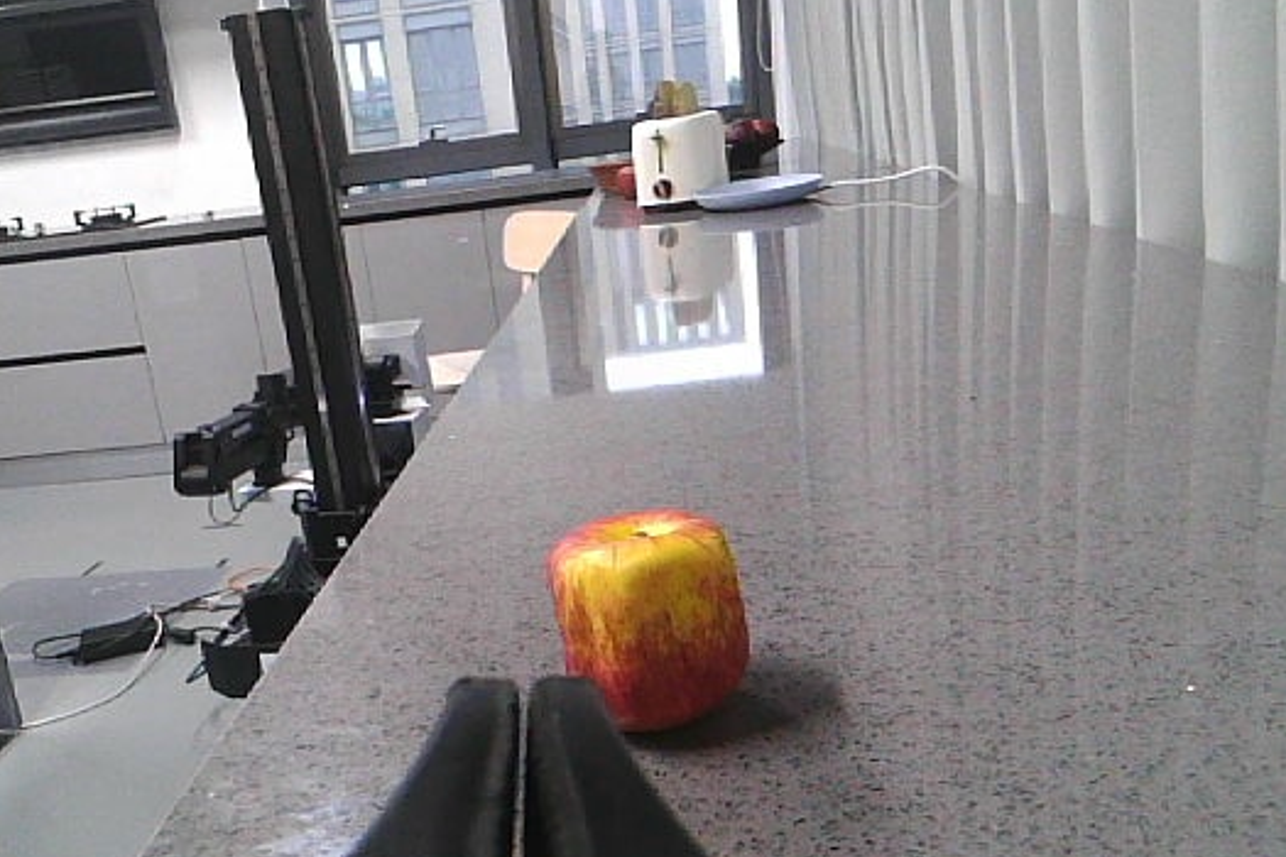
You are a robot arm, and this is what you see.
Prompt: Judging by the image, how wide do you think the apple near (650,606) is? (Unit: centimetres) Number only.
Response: 5.8

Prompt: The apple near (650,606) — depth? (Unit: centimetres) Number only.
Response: 37.4

